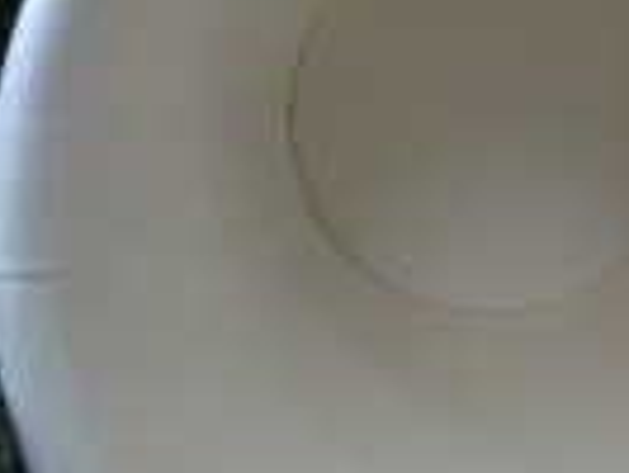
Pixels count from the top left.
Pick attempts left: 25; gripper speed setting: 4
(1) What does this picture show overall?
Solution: It is a blurry close-up looking into a pale, round, cup-like container, with a thin curved line around its bottom and a dark background at the left corners.
(2) What's the distance from my viewpoint to the single white paper cup @ x=489, y=111? In inches, please.
Solution: About 5 inches
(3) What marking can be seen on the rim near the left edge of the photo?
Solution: A short, thin, dark horizontal line crosses the rim.
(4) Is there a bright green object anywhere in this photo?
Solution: No, nothing bright green is visible.
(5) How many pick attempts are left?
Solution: 25 attempts
(6) what is distance of the surface at x=513, y=44 to the camera
In inches, please.
Solution: About 4 inches
(7) Guess how far the surface at x=536, y=158 is from the lens. In inches, please.
Solution: About 5 inches
(8) Less than 3 inches from the camera: is that where the surface at x=612, y=21 is? True or false?
Solution: False
